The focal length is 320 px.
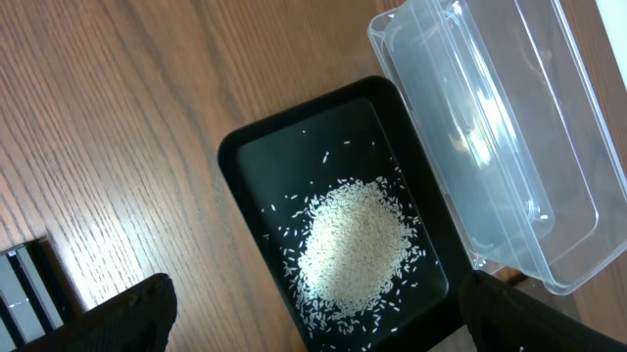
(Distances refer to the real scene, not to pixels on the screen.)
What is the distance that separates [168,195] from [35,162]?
0.105 metres

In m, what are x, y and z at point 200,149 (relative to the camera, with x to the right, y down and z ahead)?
(-0.107, -0.026, 0.294)

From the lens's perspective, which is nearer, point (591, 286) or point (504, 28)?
point (504, 28)

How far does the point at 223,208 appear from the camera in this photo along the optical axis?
29.9 cm

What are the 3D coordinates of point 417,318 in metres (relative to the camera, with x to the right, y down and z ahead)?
(0.112, 0.157, 0.350)

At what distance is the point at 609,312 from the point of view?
43.7cm

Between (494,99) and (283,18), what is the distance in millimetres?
261

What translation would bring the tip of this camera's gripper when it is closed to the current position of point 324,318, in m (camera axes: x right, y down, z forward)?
(0.010, 0.110, 0.226)

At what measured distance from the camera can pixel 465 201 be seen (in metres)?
0.343

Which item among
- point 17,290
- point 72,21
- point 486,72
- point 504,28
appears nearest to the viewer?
point 17,290

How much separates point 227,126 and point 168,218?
100mm

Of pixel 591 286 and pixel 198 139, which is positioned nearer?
pixel 198 139

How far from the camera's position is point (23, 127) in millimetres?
259

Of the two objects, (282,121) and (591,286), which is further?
(591,286)

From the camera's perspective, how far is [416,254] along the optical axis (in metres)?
0.352

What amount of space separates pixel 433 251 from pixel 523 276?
13.8 cm

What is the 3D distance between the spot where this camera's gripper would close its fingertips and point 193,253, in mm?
228

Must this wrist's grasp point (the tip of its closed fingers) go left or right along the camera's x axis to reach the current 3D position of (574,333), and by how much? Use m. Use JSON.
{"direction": "right", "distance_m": 0.049}

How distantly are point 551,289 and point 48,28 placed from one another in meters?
0.496

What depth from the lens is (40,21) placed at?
0.866 feet

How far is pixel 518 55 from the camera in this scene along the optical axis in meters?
0.335

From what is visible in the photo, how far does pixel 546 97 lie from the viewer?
0.329 metres

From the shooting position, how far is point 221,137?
0.983 ft

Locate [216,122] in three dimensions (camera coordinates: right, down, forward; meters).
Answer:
(-0.094, -0.051, 0.299)

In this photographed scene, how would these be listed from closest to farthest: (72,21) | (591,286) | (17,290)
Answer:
(17,290) → (72,21) → (591,286)

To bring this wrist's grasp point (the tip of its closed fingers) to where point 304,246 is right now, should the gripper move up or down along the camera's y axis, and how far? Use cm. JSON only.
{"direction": "down", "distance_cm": 3.6}

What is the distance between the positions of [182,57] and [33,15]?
0.388ft
